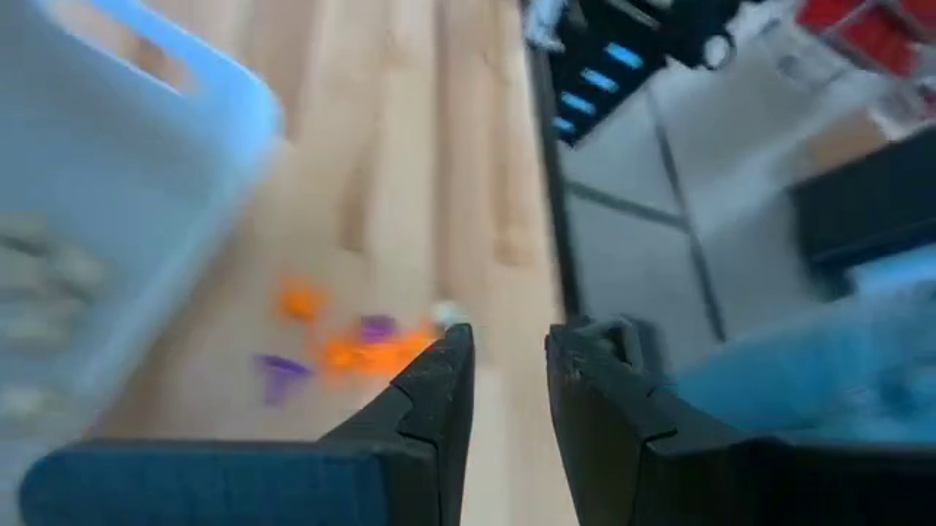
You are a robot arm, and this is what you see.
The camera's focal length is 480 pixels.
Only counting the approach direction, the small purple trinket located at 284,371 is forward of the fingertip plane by 93 mm.
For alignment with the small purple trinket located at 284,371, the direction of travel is left.
